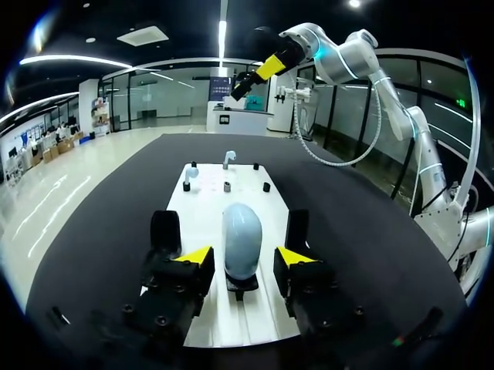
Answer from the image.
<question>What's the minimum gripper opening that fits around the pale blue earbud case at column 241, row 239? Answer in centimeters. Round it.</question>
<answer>I'd put it at 2 cm.</answer>
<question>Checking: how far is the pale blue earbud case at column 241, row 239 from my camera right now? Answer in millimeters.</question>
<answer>Estimated at 86 mm.</answer>
